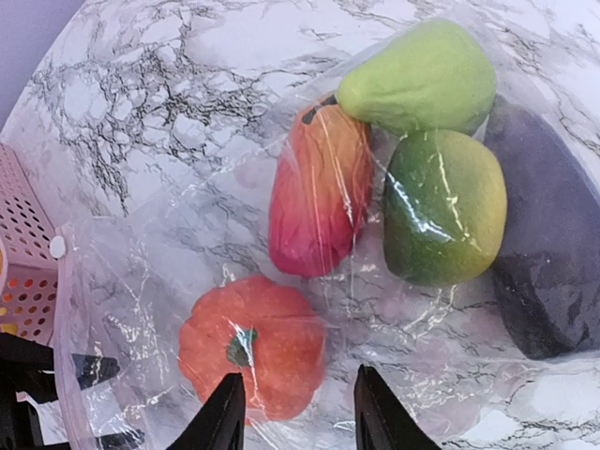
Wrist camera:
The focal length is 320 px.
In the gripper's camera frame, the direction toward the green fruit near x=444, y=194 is up.
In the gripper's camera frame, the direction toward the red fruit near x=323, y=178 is up.
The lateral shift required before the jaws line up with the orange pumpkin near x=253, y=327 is 2.0cm to the left.
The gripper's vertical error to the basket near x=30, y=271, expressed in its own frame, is 2.7cm down.
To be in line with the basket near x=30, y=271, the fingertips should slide 19.9cm to the left.
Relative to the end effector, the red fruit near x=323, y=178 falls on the right.
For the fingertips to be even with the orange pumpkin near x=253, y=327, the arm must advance 4.4cm.
